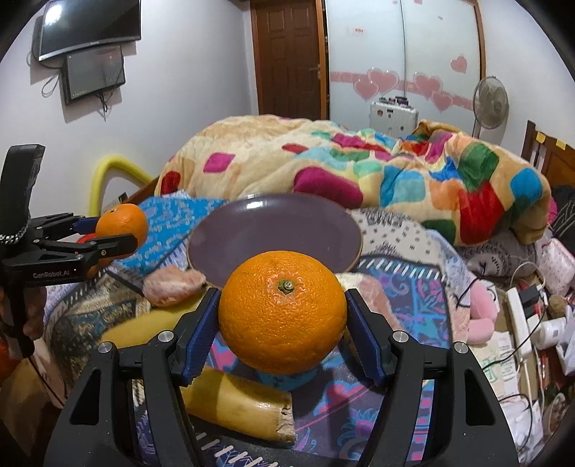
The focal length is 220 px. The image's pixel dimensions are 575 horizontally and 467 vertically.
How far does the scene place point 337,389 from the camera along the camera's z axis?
0.412 feet

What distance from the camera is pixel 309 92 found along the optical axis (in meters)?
2.143

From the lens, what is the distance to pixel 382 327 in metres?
0.077

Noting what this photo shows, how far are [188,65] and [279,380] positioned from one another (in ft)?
6.783

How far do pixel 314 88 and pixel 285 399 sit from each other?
2714 mm

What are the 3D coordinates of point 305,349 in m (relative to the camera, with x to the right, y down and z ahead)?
(0.010, 0.046, 0.083)

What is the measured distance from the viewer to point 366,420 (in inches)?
4.01

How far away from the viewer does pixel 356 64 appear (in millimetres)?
1384

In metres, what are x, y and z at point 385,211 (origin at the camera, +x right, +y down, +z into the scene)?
(0.146, -0.037, 0.285)

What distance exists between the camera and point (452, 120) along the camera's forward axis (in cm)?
130.1

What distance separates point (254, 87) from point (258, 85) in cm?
6.6

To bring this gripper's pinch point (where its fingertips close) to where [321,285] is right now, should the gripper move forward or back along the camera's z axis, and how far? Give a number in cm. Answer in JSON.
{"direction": "back", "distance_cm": 3.2}

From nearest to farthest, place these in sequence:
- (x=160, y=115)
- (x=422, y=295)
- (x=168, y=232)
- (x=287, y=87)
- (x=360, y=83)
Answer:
(x=422, y=295) < (x=168, y=232) < (x=160, y=115) < (x=360, y=83) < (x=287, y=87)

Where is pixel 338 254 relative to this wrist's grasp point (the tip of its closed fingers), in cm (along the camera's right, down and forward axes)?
(5.7, -2.0, 9.2)

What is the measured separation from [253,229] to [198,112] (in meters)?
1.872

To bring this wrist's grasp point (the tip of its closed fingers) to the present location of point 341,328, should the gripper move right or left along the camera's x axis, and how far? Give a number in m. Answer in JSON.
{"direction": "right", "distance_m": 0.027}

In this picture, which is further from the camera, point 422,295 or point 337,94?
point 337,94

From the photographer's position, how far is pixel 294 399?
12.3 cm

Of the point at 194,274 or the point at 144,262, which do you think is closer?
the point at 194,274

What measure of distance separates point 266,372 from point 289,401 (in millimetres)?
31

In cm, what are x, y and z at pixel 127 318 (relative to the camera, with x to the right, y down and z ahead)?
(-15.6, 8.1, 17.5)

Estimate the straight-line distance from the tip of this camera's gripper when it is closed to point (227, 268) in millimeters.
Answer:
108

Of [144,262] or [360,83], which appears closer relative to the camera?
[144,262]

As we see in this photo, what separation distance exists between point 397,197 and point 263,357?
482 mm

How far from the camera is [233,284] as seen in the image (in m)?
0.102

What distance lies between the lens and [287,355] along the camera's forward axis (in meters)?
0.082

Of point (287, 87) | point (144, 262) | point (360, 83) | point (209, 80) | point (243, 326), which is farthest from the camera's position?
point (287, 87)
